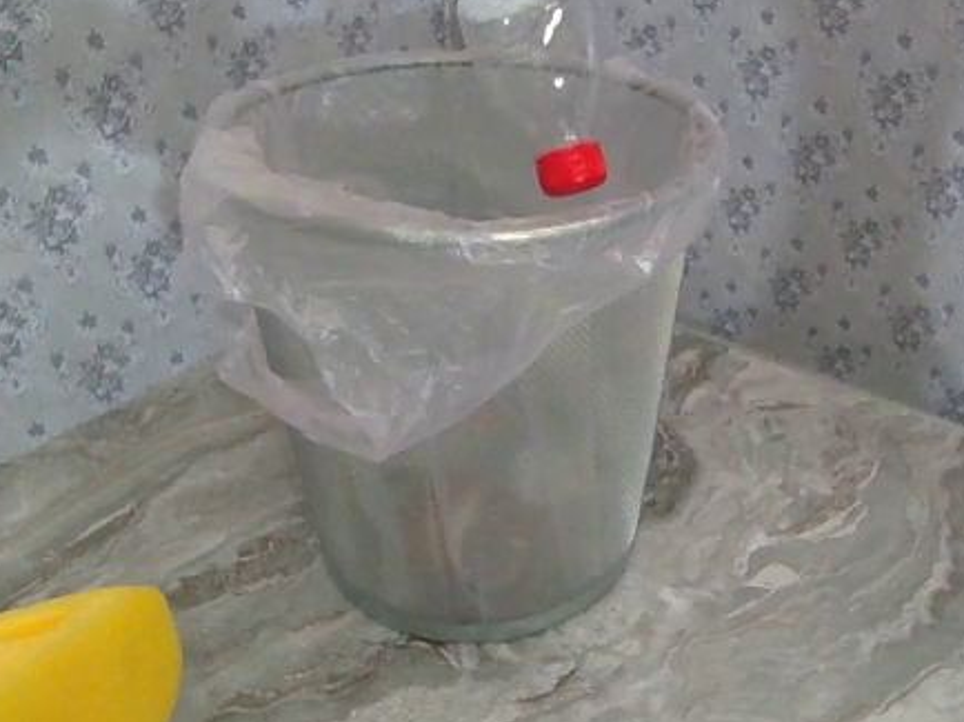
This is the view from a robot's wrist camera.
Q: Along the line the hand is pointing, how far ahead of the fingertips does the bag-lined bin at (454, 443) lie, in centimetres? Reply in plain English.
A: Moving straight along its axis, the tool tip reaches the level of the bag-lined bin after 27.6 cm.
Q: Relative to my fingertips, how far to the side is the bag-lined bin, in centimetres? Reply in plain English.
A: Laterally, the bag-lined bin lies away from the gripper tips by 7.2 cm left.
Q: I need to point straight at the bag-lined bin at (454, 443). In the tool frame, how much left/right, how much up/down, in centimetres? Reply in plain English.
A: The sideways and vertical offset from the gripper's axis to the bag-lined bin at (454, 443) is 7.2 cm left and 16.3 cm down.
